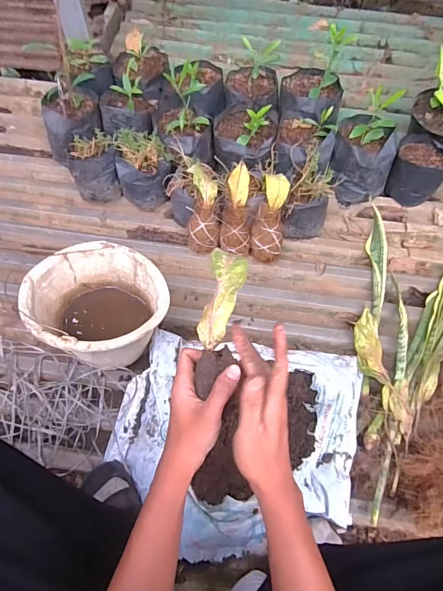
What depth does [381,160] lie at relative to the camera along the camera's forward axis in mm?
940

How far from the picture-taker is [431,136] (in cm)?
97.2

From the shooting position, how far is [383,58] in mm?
1309

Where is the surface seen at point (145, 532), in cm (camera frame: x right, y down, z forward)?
(-7.6, 23.9, 38.5)

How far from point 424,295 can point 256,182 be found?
1.515ft

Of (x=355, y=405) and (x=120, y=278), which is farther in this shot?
(x=120, y=278)

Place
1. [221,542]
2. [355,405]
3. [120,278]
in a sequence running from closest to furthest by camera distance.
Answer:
1. [221,542]
2. [355,405]
3. [120,278]

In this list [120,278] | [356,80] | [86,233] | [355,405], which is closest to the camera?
[355,405]

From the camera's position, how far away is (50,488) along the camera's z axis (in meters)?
0.454

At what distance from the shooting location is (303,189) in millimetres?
919

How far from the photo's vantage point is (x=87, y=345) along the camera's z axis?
641mm

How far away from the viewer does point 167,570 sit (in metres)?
0.377

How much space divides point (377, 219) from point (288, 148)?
0.276 metres

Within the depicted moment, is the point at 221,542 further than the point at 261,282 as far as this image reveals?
No

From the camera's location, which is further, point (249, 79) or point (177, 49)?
point (177, 49)

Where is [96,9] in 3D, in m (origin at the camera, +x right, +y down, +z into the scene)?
(-0.454, -1.038, 1.477)

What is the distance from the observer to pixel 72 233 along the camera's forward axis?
0.996 metres

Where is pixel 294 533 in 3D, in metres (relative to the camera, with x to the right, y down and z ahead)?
(0.069, 0.226, 0.362)

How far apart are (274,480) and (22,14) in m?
1.781

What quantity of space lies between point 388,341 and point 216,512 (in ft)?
1.599

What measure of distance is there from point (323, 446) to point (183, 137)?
75.6 cm

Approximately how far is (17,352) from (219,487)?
0.499 meters

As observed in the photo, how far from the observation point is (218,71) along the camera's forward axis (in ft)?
3.421
